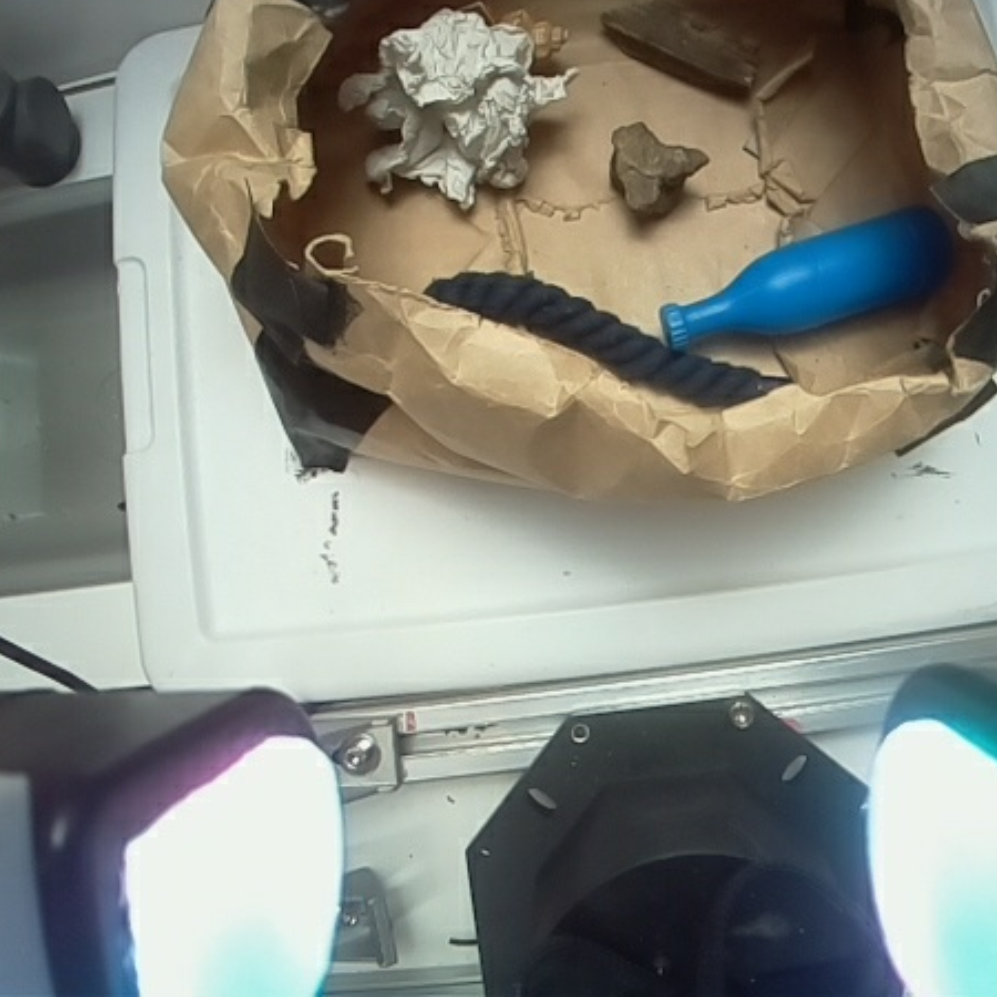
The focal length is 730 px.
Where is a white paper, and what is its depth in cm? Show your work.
Pixel: (457, 89)
Edges: (409, 179), (486, 24)
Size in the image = sqrt((486 - 409)^2 + (179 - 24)^2) = 173 px
Physical size ≈ 6.4 cm
Distance from the camera = focal length * physical size / size in the image = 730 * 6.4 / 173 = 27.0 cm
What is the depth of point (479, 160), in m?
0.279
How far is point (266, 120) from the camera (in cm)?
21.3
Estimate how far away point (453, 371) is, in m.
0.182
